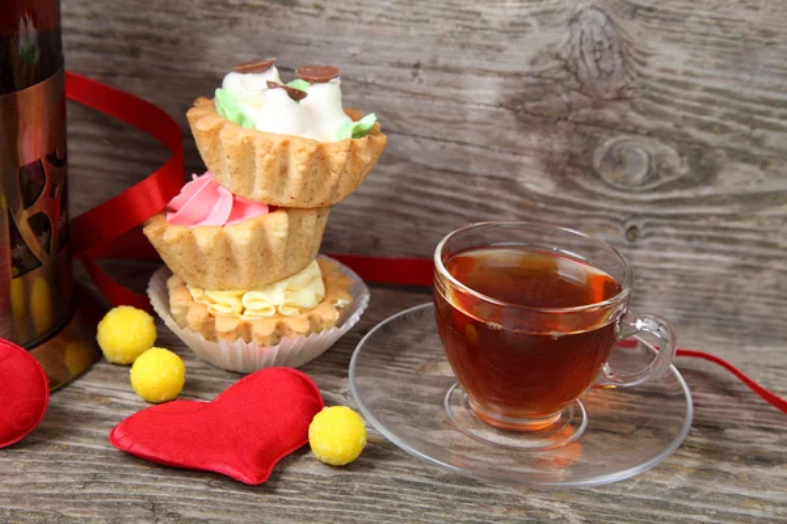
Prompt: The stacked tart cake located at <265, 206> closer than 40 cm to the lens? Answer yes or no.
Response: No

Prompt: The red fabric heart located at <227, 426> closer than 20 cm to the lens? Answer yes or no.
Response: No

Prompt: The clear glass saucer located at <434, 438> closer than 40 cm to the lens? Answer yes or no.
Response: No

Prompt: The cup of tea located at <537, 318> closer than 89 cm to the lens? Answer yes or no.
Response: Yes

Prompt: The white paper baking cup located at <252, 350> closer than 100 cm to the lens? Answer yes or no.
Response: Yes

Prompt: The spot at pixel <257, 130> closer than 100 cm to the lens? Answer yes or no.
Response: Yes

